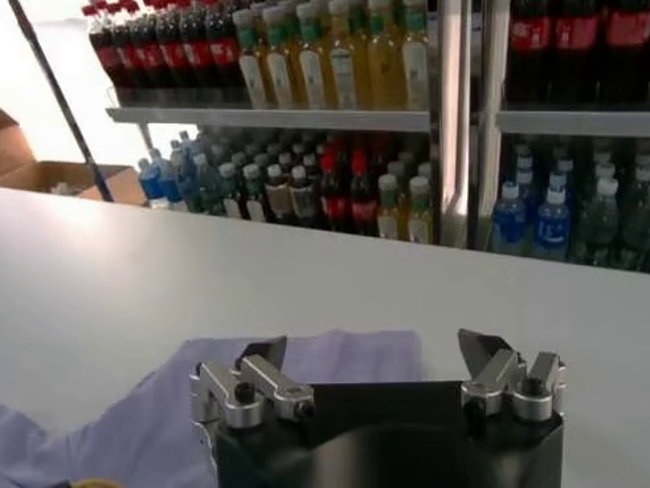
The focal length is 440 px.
Checking: how far is the spot at <99, 181> from the spot at <81, 184>? Use mm. A rough figure will do. Just the number. -> 1345
I'd like the distance from the camera to the spot at <453, 138>. Use mm. A rough figure will do. Just the number. -> 718
Is the distance from the camera to the spot at <81, 184> smaller than the distance from the camera to the spot at <432, 344>? Return a boolean. -> false
Which is farther away in this picture, the spot at <625, 23> or the spot at <127, 126>? -> spot at <127, 126>
Find the depth of the spot at <99, 181>. Use mm. A rough figure will do. Just the number. -> 1238
Need depth of the spot at <388, 320> from the camera. Use mm. A rough figure will do. Just the number. -> 278
